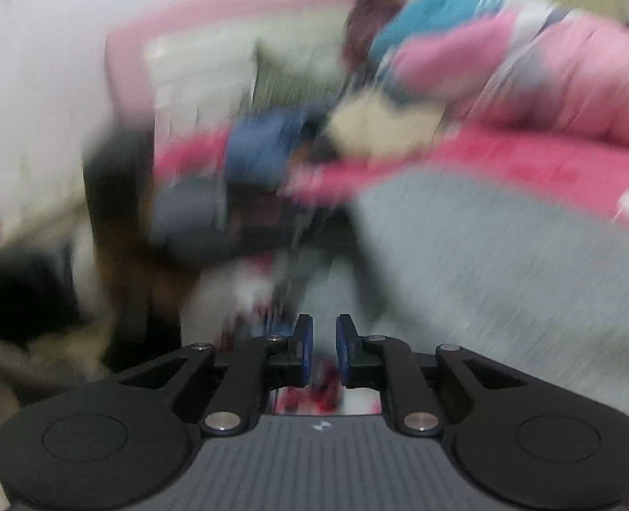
(1) depth from camera for the spot at pixel x=59, y=154
(Unit: cm) Number only.
Solution: 89.9
(2) depth from camera for the gray garment @ x=518, y=271
(Unit: cm) Number only.
Solution: 21.7
(3) depth from camera for the spot at pixel x=107, y=52
(Unit: cm) Number only.
Solution: 84.8
(4) depth from camera for the spot at pixel x=127, y=2
(Unit: cm) Number only.
Solution: 82.4
(5) depth from camera for the spot at pixel x=209, y=41
(Unit: cm) Number only.
Solution: 99.7
